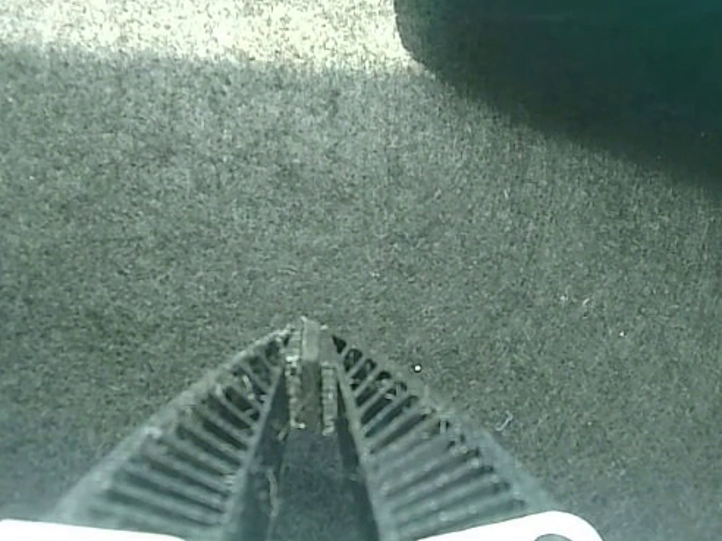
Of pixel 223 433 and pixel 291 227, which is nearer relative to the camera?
pixel 223 433

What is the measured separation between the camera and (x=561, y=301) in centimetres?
15.7

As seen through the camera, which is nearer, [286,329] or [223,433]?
[223,433]

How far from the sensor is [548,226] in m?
0.160

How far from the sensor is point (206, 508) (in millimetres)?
90

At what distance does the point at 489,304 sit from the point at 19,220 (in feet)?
0.345

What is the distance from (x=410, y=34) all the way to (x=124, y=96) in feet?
0.229

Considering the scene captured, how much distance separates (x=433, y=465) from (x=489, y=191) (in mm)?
80

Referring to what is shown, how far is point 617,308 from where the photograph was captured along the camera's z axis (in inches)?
6.26

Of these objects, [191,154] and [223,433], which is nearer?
[223,433]

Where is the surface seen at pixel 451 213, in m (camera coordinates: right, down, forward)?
(0.021, -0.014, 0.157)

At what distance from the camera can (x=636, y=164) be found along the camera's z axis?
0.544 feet

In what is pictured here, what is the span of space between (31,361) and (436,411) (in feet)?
0.281

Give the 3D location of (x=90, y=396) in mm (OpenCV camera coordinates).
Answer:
(-56, 26, 139)

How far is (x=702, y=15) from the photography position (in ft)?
0.574

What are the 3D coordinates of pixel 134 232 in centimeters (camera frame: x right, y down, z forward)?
(-5.0, -0.8, 14.5)

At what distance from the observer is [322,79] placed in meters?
0.157

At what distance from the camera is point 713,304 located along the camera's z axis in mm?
163

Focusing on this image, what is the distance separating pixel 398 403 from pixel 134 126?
0.288ft

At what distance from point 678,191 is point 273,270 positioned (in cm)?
10.3

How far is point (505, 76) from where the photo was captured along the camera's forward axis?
0.539 feet
